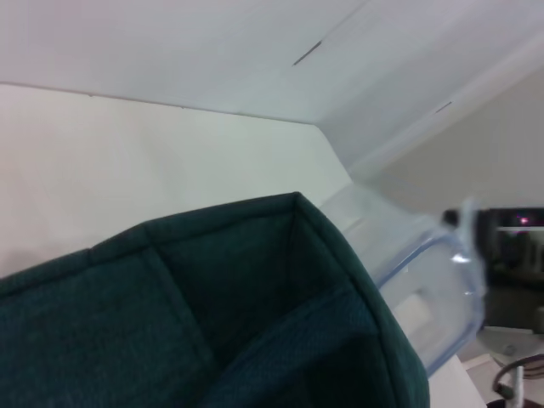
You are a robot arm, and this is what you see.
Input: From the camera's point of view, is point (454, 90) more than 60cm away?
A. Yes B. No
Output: A
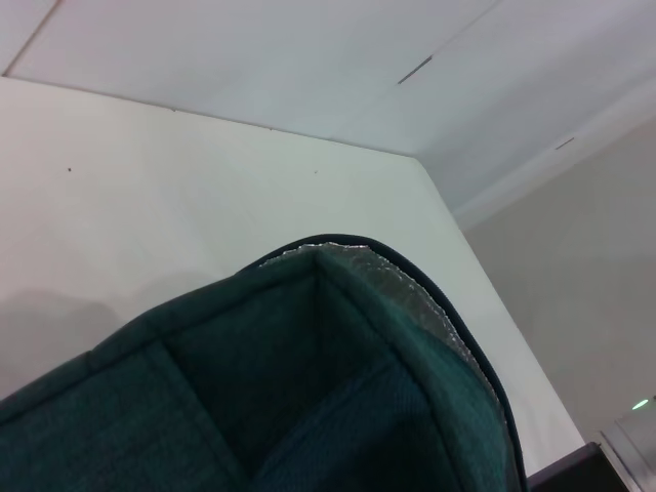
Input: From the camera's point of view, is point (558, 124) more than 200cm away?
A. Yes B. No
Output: B
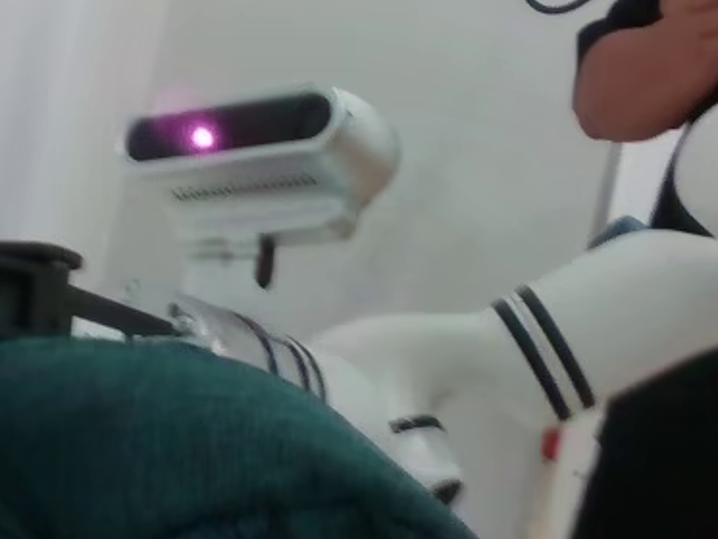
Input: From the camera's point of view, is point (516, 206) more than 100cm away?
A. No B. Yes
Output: B
